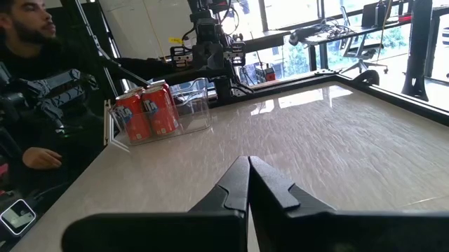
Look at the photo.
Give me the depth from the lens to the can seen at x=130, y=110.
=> Along the camera's viewing axis, the can seen at x=130, y=110 is 23.1 inches out.
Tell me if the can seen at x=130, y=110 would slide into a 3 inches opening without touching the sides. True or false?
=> true
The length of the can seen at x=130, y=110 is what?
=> From one end to the other, the can seen at x=130, y=110 is roughly 5.0 inches.
